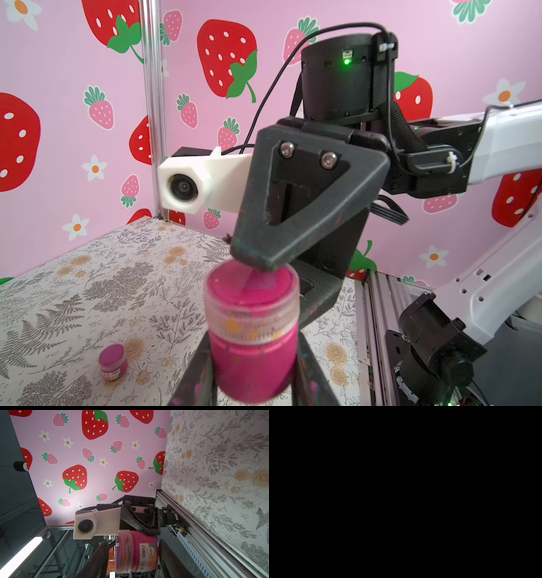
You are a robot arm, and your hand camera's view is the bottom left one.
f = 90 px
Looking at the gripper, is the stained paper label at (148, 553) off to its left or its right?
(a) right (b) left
(a)
